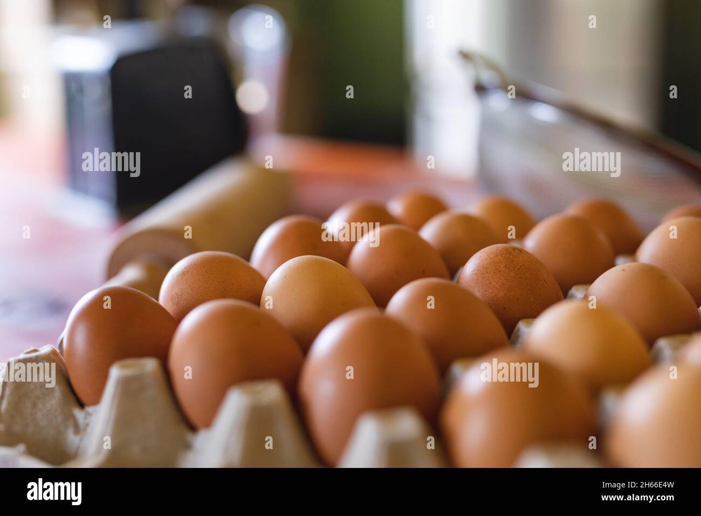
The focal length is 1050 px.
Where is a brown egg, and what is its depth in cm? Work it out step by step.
Pixel: (363, 376)
Opposite edges: (304, 415), (420, 340)
Span in the image = sqrt((420 - 304)^2 + (415 - 340)^2) = 138 px
True span ≈ 4.4 cm
Distance = focal length * true span / span in the image = 1050 * 4.4 / 138 = 33.5 cm
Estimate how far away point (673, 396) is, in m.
0.298
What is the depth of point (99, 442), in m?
0.359
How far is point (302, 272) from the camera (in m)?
0.400
